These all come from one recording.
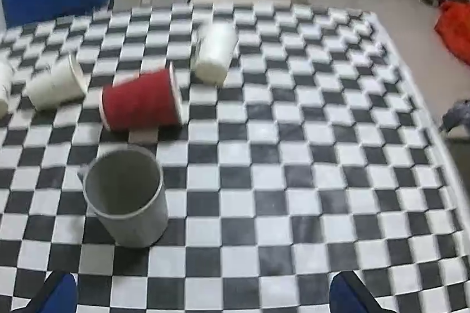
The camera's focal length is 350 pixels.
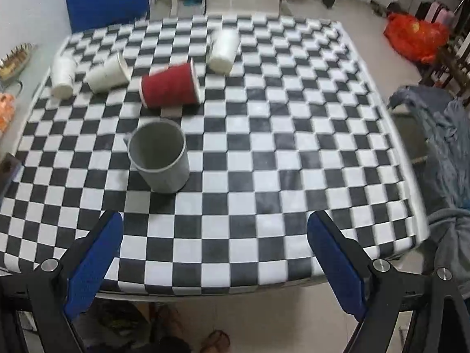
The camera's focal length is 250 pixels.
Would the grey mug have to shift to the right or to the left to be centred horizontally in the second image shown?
right
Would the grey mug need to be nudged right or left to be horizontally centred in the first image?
right
